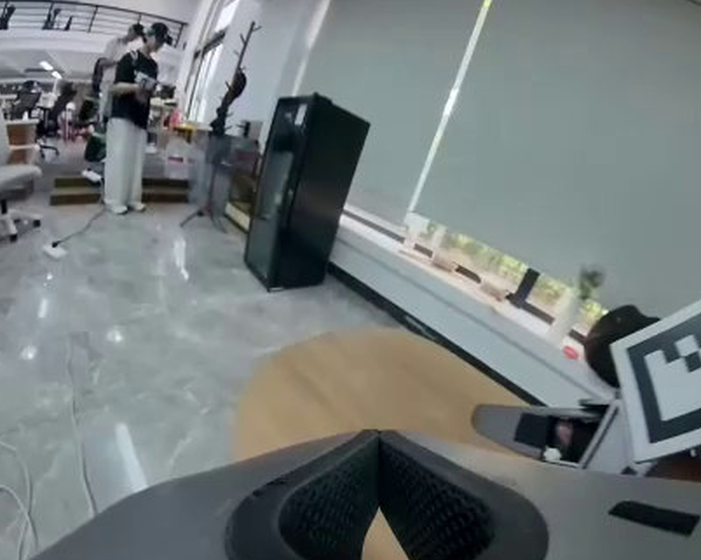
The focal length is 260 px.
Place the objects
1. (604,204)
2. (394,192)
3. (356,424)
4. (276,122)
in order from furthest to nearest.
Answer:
(394,192)
(276,122)
(604,204)
(356,424)

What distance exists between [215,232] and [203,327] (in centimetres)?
128.9

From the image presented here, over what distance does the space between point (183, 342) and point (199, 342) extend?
0.062m

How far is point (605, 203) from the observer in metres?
0.898

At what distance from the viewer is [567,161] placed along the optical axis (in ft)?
3.283

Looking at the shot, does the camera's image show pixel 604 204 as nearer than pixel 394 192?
Yes

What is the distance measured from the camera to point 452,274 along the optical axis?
146.6cm

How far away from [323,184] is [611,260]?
1.492m

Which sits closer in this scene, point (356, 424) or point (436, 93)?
point (356, 424)

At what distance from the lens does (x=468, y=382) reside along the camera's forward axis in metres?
0.475

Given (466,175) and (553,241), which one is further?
(466,175)

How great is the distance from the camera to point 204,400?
744 mm

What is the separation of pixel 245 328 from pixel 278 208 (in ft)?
2.110

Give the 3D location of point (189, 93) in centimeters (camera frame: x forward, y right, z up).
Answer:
(512.0, -385.1, 445.0)

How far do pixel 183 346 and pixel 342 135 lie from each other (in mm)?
1228

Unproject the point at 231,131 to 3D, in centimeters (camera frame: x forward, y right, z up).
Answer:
(259.2, -130.8, 162.1)

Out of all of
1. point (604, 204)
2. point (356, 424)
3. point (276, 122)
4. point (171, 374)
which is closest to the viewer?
point (356, 424)

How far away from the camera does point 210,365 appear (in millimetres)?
881

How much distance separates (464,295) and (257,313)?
3.422 ft

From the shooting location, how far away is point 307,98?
44.89 inches

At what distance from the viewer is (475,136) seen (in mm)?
1315

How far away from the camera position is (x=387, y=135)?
1721mm

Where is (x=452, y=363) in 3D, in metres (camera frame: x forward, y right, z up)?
(0.523, 0.219, -0.180)
